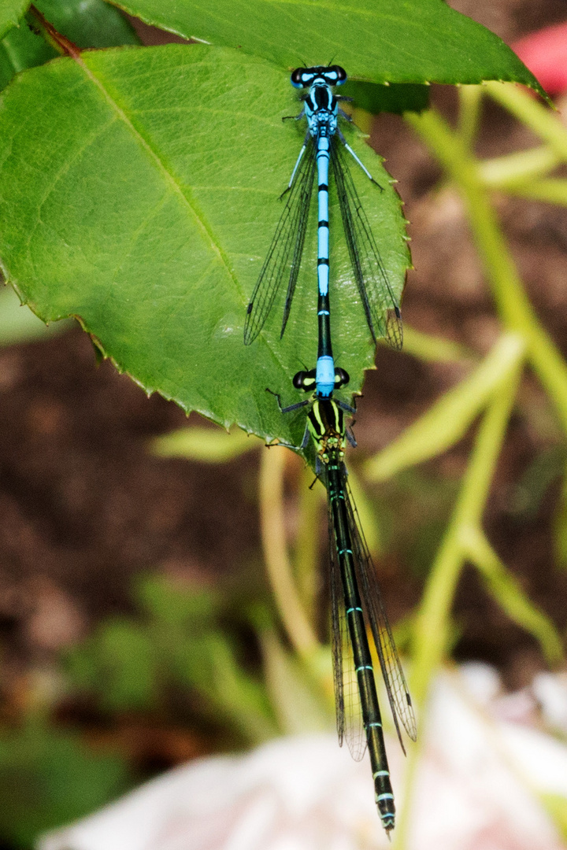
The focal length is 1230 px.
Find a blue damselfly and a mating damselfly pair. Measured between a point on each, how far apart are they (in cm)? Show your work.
Blue damselfly: at (298, 219), depth ≈ 9.6 cm
Mating damselfly pair: at (333, 428), depth ≈ 10.9 cm
Offset across the image ≈ 1.7 cm
Depth offset = 10.9 - 9.6 = 1.3 cm
Distance = √(offset across the image² + depth offset²) = √(1.7² + 1.3²) = 2.1 cm
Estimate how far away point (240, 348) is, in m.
0.09
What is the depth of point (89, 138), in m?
0.09
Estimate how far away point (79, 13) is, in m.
0.10
